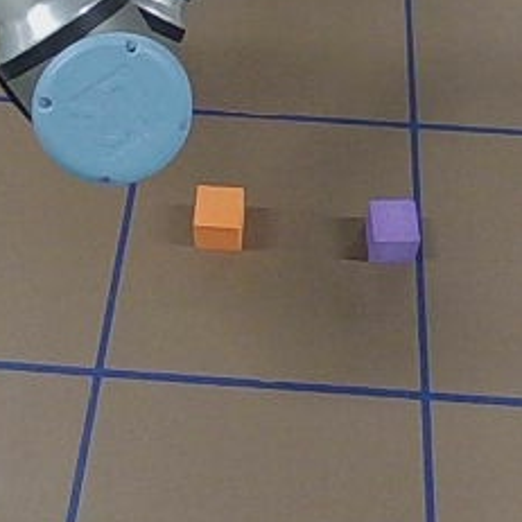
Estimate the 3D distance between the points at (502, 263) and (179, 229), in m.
0.432
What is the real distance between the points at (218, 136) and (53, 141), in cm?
62.2
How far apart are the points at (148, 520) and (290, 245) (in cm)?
37.9
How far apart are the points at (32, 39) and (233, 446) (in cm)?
57.9
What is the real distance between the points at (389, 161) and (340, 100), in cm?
12.9
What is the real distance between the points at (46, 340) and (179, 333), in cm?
16.6
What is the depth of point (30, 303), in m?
1.067
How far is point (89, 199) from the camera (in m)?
1.157
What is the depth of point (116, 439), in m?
0.974
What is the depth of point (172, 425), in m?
0.982
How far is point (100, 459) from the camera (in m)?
0.960
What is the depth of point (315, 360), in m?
1.028
